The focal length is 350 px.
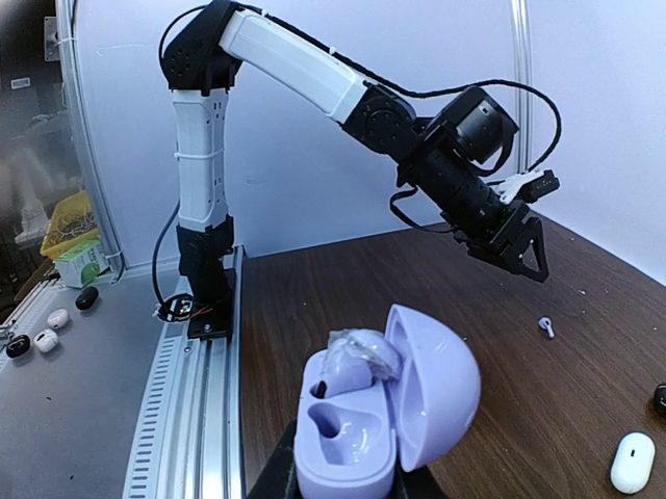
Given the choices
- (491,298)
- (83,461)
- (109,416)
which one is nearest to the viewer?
(83,461)

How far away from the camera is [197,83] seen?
36.3 cm

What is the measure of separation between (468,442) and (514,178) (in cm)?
30.3

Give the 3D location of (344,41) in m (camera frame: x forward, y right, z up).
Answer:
(0.628, 0.014, 0.415)

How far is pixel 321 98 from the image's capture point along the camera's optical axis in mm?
345

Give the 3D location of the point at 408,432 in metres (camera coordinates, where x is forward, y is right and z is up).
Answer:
(0.062, 0.014, -0.037)

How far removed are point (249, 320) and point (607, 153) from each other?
0.742 metres

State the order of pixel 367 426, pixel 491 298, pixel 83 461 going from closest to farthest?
pixel 367 426 → pixel 83 461 → pixel 491 298

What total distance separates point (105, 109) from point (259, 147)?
0.340 metres

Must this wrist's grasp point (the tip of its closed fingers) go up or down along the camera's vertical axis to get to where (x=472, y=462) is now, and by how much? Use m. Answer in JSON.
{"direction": "down", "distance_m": 0.145}

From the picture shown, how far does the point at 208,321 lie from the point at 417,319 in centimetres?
47.9

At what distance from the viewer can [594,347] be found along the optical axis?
36.4 cm

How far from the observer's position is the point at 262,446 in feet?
1.019

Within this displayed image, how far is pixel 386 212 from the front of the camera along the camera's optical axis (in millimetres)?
800

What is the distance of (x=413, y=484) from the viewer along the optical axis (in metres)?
0.061

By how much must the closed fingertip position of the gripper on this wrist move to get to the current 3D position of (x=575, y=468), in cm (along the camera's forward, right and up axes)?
(14.0, 22.0, -15.2)

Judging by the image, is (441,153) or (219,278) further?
(219,278)

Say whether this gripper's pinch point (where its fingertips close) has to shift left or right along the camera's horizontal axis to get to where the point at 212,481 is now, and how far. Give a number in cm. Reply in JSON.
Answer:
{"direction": "left", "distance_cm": 12.0}

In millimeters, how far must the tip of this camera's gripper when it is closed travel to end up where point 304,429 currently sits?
32

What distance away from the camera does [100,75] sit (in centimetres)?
53.8

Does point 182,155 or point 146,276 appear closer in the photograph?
point 182,155

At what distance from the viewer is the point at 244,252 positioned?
2.486 ft

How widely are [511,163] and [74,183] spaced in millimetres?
1342

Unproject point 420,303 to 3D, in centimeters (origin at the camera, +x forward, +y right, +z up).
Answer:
(51.1, 12.3, -8.3)

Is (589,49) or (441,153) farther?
(589,49)

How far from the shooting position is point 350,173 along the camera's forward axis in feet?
2.440

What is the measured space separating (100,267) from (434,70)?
88.1cm
